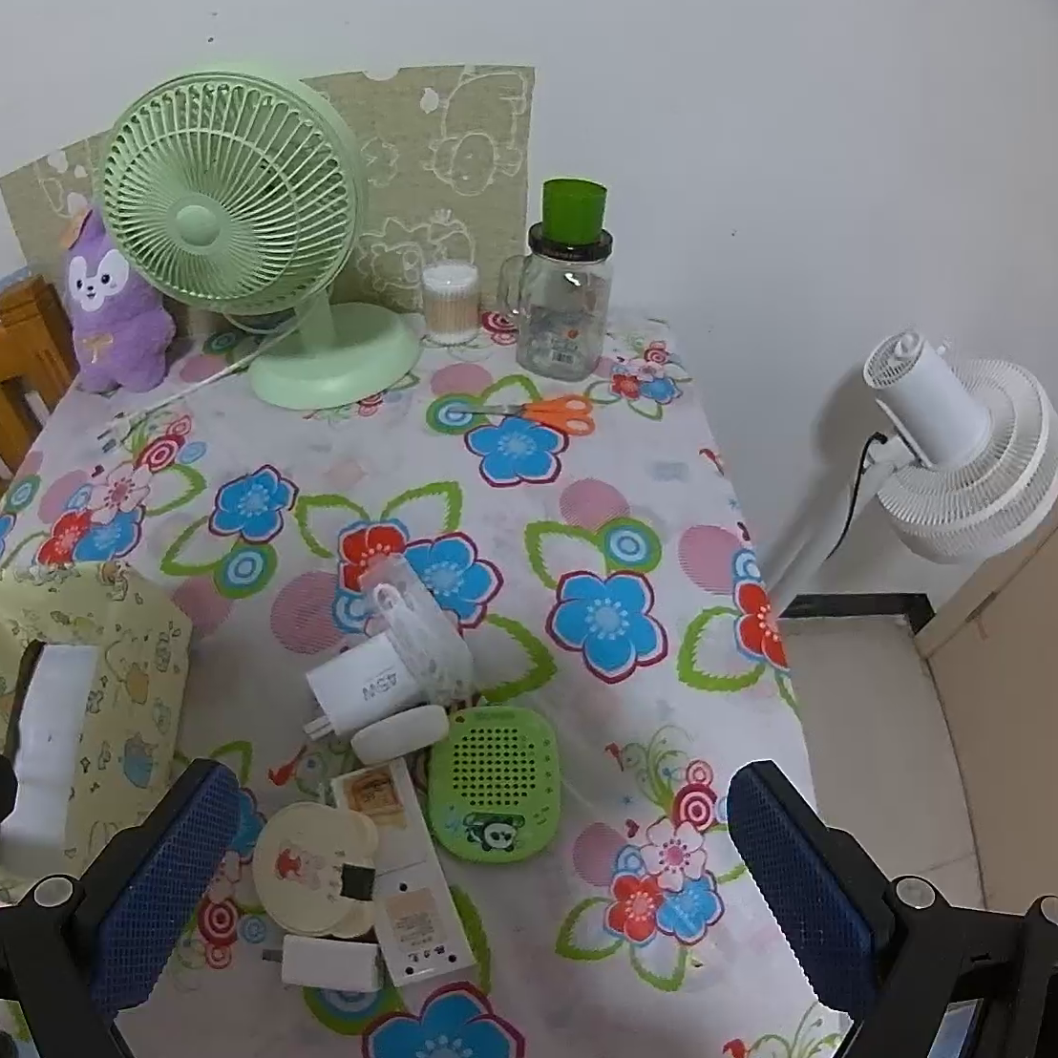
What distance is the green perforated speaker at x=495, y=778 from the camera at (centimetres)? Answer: 32.2
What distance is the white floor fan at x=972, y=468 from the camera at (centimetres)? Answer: 48.8
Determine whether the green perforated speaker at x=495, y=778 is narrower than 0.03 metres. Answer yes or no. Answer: no
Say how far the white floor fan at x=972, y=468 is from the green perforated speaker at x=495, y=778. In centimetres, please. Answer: 63.2
